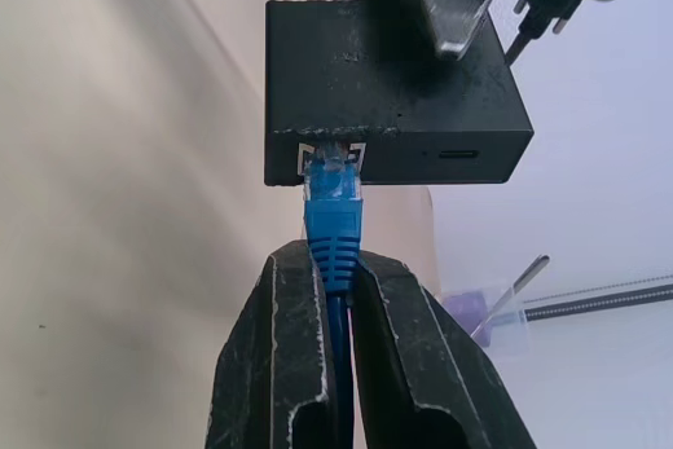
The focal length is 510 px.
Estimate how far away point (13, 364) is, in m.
0.153
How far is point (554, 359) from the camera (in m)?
0.778
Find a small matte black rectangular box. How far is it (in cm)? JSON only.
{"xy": [355, 75], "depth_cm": 10.9}
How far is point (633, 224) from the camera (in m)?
0.824
